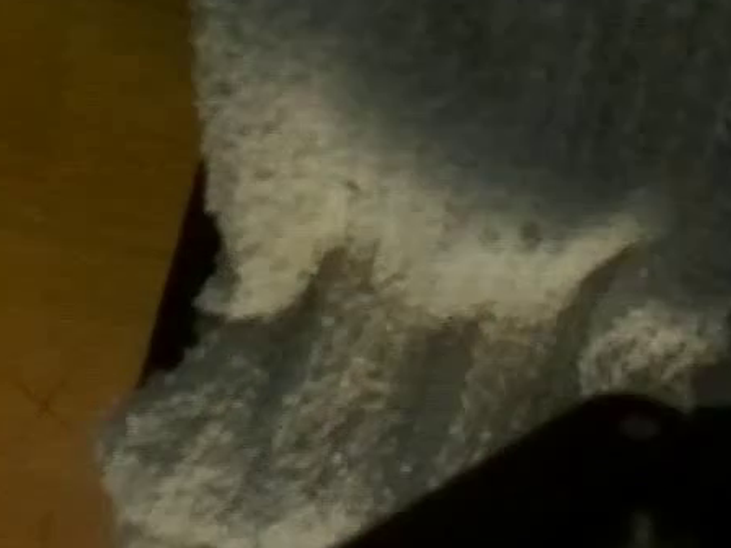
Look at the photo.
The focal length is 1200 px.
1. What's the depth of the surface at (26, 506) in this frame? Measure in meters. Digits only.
0.347
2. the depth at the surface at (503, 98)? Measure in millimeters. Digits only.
169
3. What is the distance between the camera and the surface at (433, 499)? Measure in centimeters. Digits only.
11.1
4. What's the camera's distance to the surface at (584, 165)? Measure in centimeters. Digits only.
16.4
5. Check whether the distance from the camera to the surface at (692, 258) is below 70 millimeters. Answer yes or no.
No.
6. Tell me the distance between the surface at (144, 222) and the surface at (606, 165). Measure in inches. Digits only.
7.0
